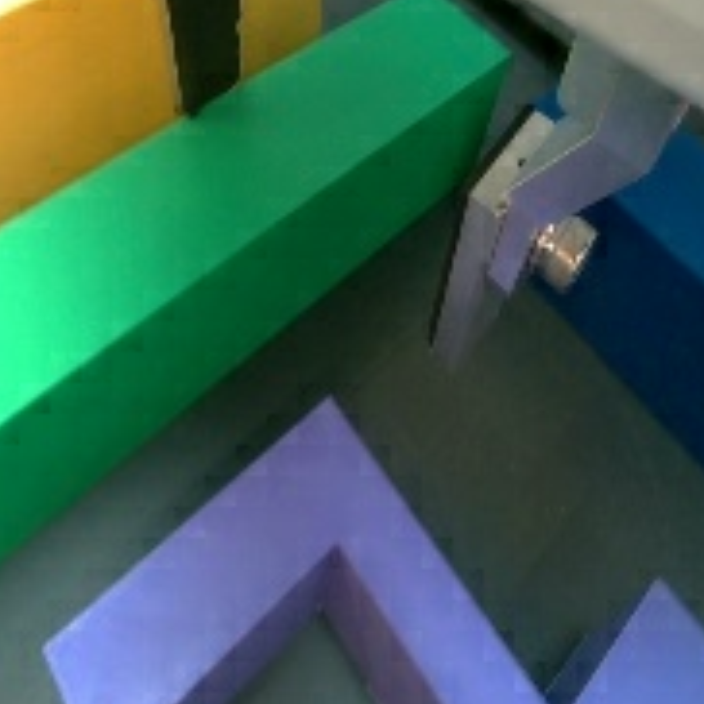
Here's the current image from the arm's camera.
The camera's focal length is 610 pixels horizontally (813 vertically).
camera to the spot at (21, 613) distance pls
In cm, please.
13.0 cm.
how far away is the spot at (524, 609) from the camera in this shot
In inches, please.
6.0 in.
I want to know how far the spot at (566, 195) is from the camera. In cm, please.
10.8 cm.
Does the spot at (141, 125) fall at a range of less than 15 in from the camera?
Yes.
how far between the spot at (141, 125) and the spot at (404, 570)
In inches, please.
5.3 in.
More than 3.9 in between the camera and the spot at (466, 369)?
Yes.
